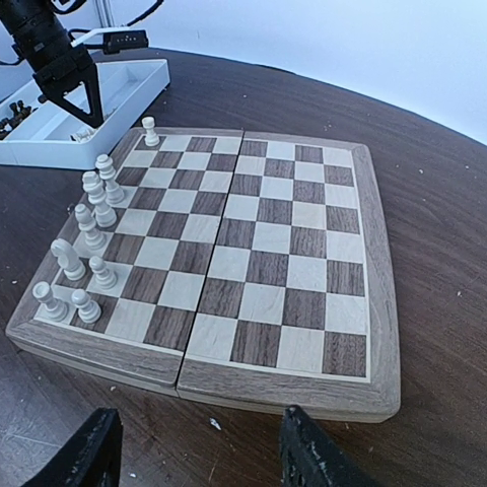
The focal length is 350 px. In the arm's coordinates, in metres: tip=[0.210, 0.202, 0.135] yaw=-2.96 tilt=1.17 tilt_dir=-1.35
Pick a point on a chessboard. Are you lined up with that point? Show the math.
Chessboard: pixel (252, 299)
Spot straight below the gripper: (219, 465)
Offset right in the image ~ 0.029 m
Offset up in the image ~ 0.108 m
Image right, in the arm's axes = (cos(yaw), sin(yaw)) = (cos(-2.96), sin(-2.96)) = (-0.984, -0.181)
Image up, in the arm's axes = (-sin(yaw), cos(yaw)) = (0.181, -0.984)
Move = offset right * image right + offset up * image up = 0.029 * (-0.984, -0.181) + 0.108 * (0.181, -0.984) = (-0.009, -0.112) m
Target = tip + move = (0.210, 0.202) + (-0.009, -0.112) = (0.201, 0.090) m
Distance to move = sqrt((-0.009)**2 + (-0.112)**2) = 0.112 m
Lined up (within 0.02 m)? 0.112 >= 0.02, so no
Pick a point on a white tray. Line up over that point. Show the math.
White tray: pixel (40, 142)
Spot straight below the gripper: (219, 465)
Offset right in the image ~ -0.201 m
Offset up in the image ~ 0.334 m
Image right, in the arm's axes = (cos(yaw), sin(yaw)) = (cos(-2.96), sin(-2.96)) = (-0.984, -0.181)
Image up, in the arm's axes = (-sin(yaw), cos(yaw)) = (0.181, -0.984)
Move = offset right * image right + offset up * image up = -0.201 * (-0.984, -0.181) + 0.334 * (0.181, -0.984) = (0.258, -0.292) m
Target = tip + move = (0.210, 0.202) + (0.258, -0.292) = (0.468, -0.090) m
Distance to move = sqrt(0.258**2 + (-0.292)**2) = 0.390 m
Already lined up (within 0.02 m)? 0.390 >= 0.02, so no
